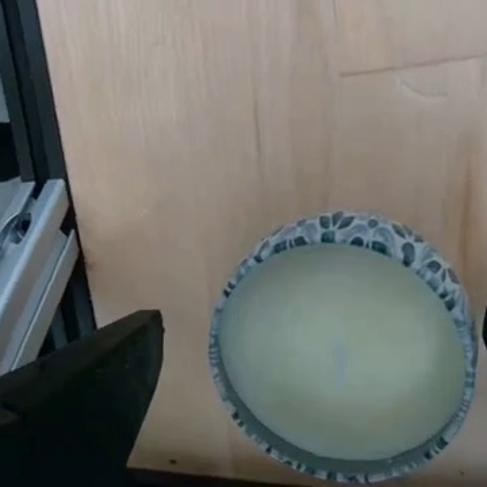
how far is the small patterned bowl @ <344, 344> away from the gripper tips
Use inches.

0.4 in

